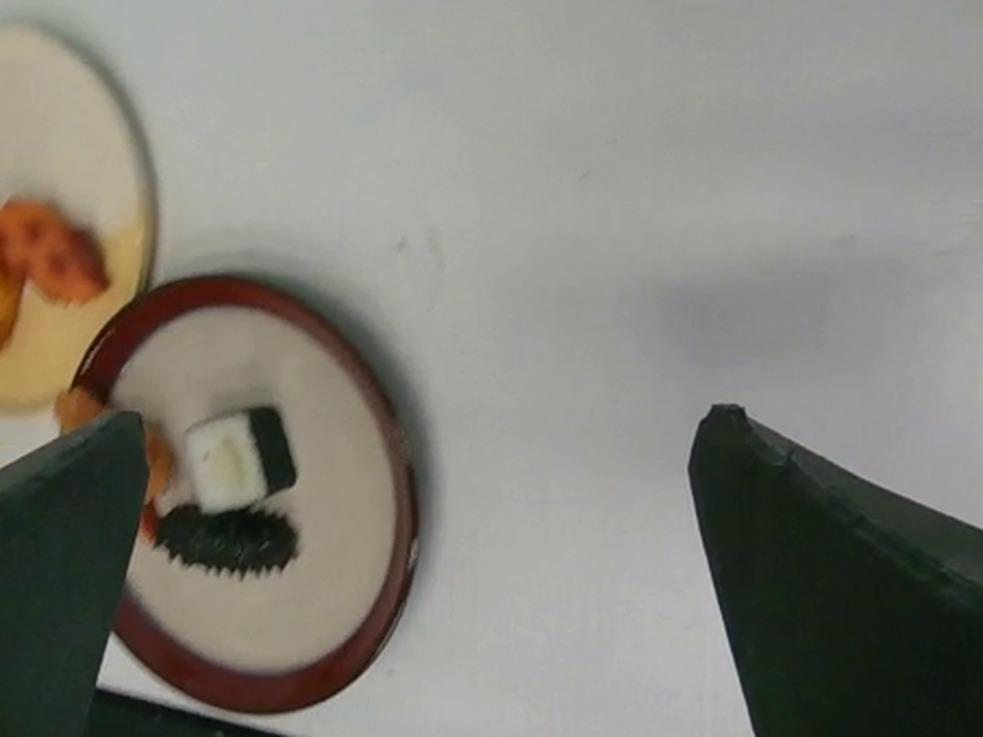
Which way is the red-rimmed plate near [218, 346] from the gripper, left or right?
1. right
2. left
2.
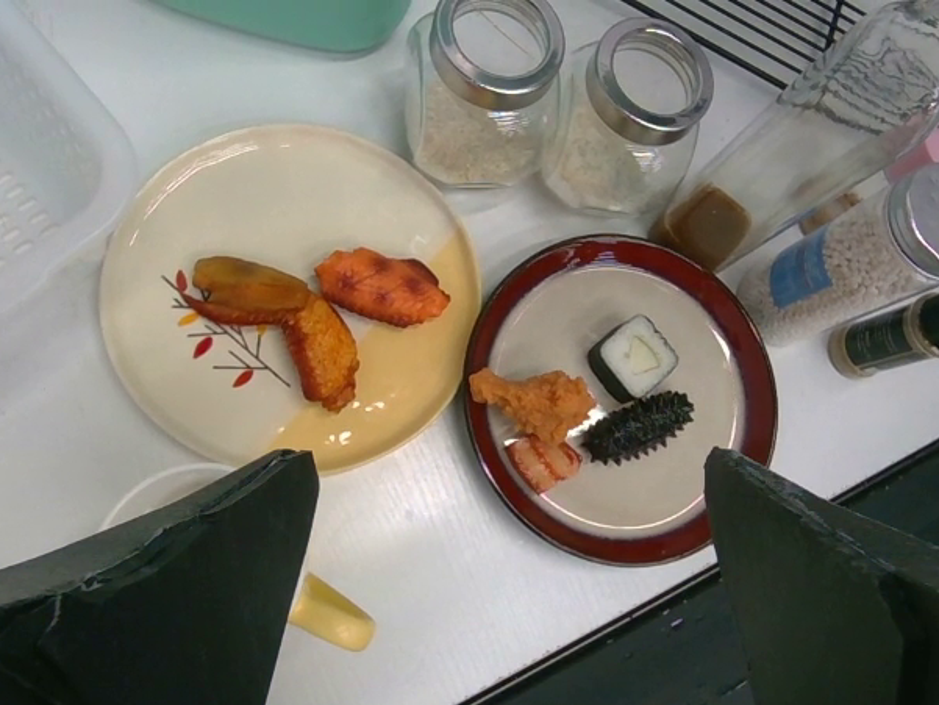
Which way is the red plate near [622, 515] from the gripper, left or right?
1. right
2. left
1.
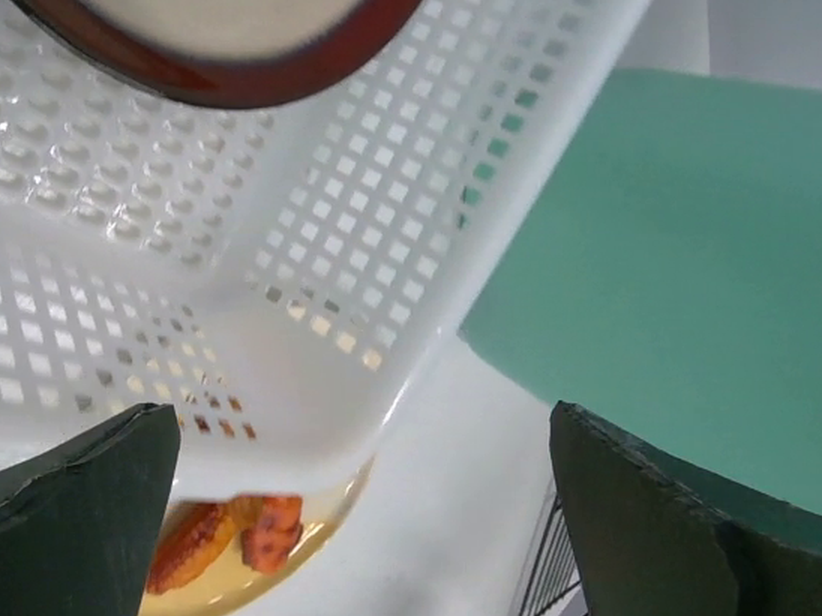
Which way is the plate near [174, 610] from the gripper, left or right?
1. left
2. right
1.
